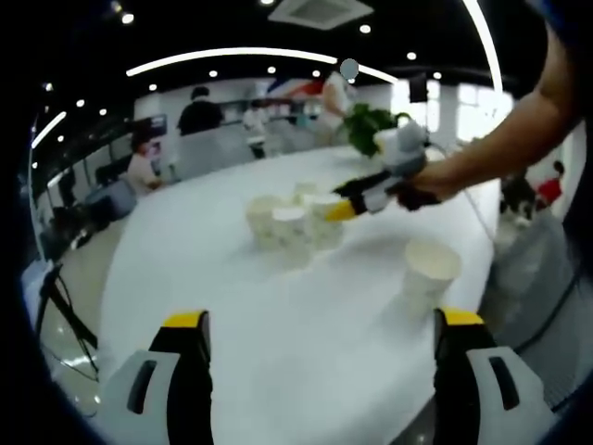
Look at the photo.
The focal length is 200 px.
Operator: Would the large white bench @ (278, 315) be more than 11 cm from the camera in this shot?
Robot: Yep
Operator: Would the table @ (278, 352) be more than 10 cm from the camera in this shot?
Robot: Yep
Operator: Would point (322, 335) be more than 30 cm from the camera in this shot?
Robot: Nope
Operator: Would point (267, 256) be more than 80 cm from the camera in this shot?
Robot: Nope
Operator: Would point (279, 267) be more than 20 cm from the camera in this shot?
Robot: Yep
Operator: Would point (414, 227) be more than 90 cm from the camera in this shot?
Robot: Nope
